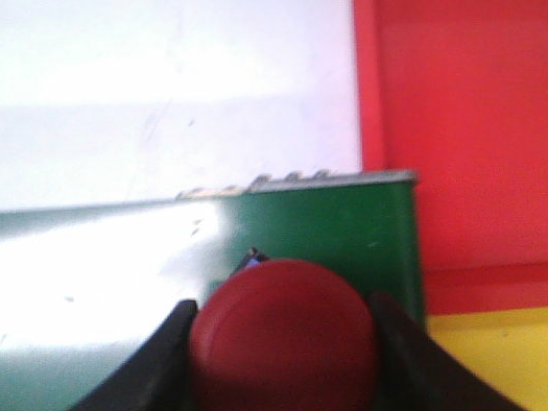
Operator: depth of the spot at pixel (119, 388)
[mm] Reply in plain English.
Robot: The camera is separated from the spot at pixel (119, 388) by 78 millimetres.
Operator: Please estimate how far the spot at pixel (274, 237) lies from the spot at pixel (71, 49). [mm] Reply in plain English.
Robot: Straight-line distance, the spot at pixel (274, 237) to the spot at pixel (71, 49): 183 millimetres.
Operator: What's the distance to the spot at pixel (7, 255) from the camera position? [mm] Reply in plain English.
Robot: The estimated depth of the spot at pixel (7, 255) from the camera is 220 millimetres.
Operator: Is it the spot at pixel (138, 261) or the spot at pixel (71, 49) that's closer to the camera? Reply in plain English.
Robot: Between the spot at pixel (138, 261) and the spot at pixel (71, 49), the lens is nearest to the spot at pixel (138, 261).
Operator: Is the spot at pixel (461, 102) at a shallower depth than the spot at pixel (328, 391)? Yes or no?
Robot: no
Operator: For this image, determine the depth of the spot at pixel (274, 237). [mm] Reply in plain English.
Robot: Judging by eye, the spot at pixel (274, 237) is 228 millimetres from the camera.
